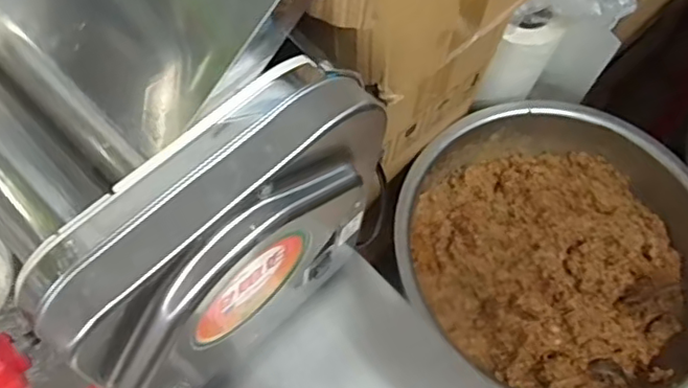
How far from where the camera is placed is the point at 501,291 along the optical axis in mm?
825

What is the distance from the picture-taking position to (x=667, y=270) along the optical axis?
2.828 ft

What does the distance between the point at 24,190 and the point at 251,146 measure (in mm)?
149

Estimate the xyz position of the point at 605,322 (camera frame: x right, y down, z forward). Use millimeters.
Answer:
(334, 165, 804)

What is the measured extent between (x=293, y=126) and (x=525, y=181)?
0.61m

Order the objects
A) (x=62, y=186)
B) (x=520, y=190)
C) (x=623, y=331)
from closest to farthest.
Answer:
1. (x=62, y=186)
2. (x=623, y=331)
3. (x=520, y=190)

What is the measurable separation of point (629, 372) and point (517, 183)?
0.29 m

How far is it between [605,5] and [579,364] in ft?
1.44

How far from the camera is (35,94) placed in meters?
0.45

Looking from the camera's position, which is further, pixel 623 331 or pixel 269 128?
pixel 623 331

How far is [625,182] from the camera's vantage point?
0.92m

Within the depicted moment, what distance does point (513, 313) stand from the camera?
0.81m

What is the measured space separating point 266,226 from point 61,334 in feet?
0.41

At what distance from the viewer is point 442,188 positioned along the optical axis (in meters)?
0.90

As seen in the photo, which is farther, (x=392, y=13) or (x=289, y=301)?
(x=289, y=301)

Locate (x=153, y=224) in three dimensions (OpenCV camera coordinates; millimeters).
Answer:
(-103, 17, 335)

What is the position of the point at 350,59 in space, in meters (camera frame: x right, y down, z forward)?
(0.005, -0.112, 0.525)

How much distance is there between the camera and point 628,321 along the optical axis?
0.82 m

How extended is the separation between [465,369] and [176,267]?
0.44 meters

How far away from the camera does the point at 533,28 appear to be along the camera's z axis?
822mm

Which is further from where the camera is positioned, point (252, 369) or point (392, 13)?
point (252, 369)

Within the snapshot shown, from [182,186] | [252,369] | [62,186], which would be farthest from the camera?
[252,369]

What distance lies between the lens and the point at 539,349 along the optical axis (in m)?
0.79
